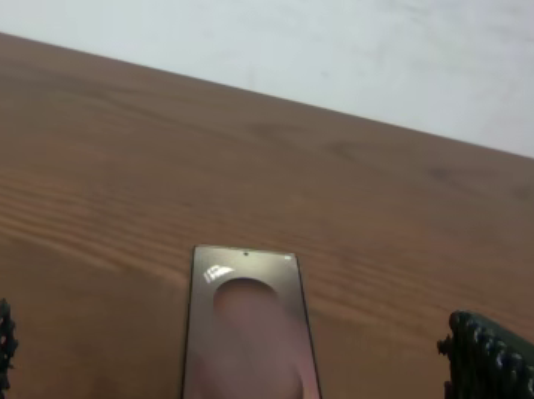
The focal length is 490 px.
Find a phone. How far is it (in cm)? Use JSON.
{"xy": [252, 383], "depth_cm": 26.3}
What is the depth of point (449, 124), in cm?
60.9
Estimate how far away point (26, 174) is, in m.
0.39
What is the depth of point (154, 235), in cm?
36.0
